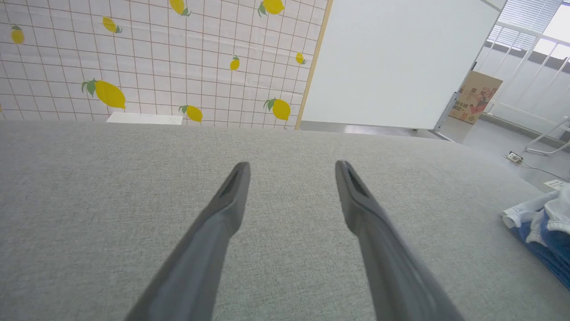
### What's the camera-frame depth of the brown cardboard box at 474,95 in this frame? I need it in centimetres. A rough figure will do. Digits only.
226

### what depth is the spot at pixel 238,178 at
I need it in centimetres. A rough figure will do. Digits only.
9

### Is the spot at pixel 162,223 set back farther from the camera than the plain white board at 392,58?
No.

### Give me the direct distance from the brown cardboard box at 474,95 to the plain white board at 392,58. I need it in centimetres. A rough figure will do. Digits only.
187

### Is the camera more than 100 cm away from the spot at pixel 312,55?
No.

